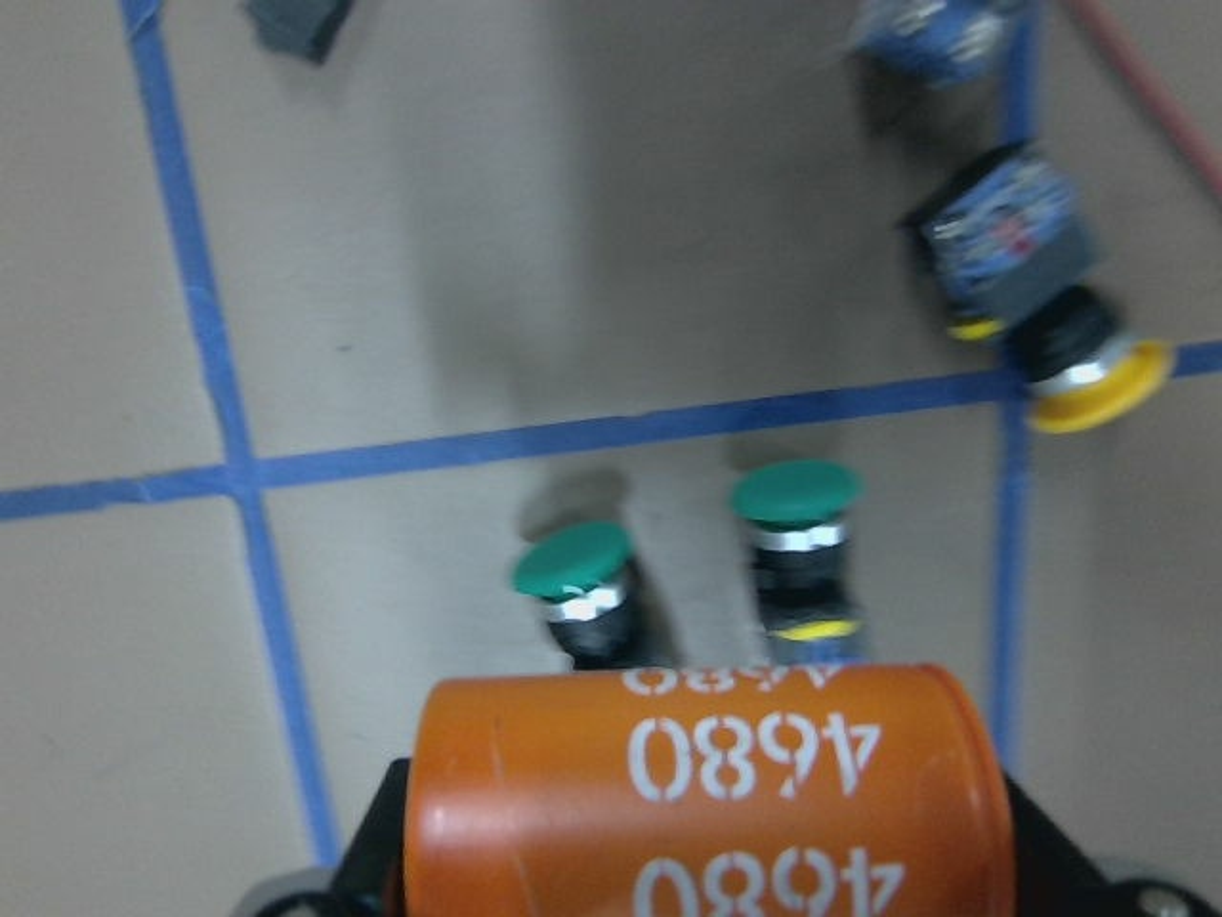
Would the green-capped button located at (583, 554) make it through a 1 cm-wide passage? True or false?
False.
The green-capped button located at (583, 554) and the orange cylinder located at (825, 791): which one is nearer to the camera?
orange cylinder
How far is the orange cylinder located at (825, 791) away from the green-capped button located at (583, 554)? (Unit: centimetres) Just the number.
15.6
